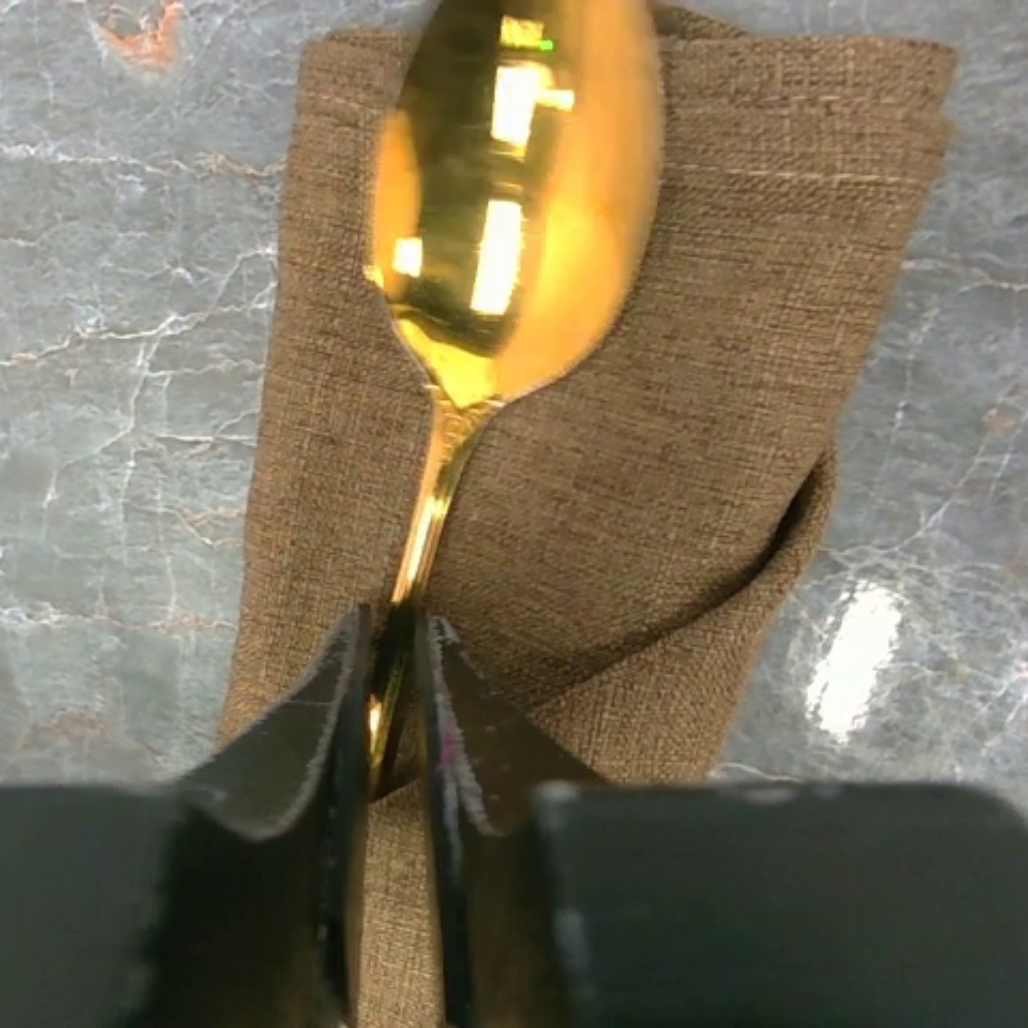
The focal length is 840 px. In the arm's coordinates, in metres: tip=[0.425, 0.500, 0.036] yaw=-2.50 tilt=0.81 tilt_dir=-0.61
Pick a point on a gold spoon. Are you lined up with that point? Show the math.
Gold spoon: at (521, 138)
Where the gripper would land if it went straight down: (394, 632)
Offset right in the picture ~ 0.025 m
Offset up in the picture ~ 0.076 m
Picture right, in the arm's axes = (cos(yaw), sin(yaw)) = (cos(-2.50), sin(-2.50)) = (-0.801, -0.598)
Picture up, in the arm's axes = (-sin(yaw), cos(yaw)) = (0.598, -0.801)
Move = offset right * picture right + offset up * picture up = 0.025 * (-0.801, -0.598) + 0.076 * (0.598, -0.801) = (0.025, -0.076) m
Goal = tip + move = (0.425, 0.500) + (0.025, -0.076) = (0.450, 0.424) m
Distance to move = sqrt(0.025**2 + (-0.076)**2) = 0.080 m
Lined up (within 0.02 m)? 0.080 >= 0.02, so no
